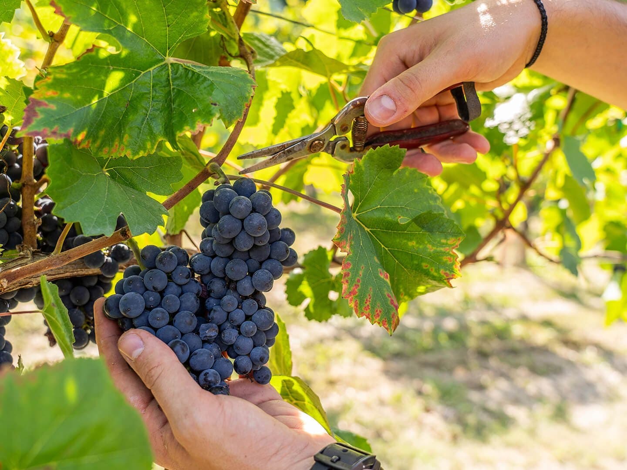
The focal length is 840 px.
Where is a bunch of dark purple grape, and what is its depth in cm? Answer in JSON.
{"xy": [241, 272], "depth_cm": 54.4}
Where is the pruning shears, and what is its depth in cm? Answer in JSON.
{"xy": [360, 130], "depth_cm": 65.6}
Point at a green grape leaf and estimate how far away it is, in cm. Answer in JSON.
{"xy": [394, 237], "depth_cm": 60.9}
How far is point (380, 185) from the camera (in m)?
0.607
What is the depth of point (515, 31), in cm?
68.4
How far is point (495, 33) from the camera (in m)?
0.665
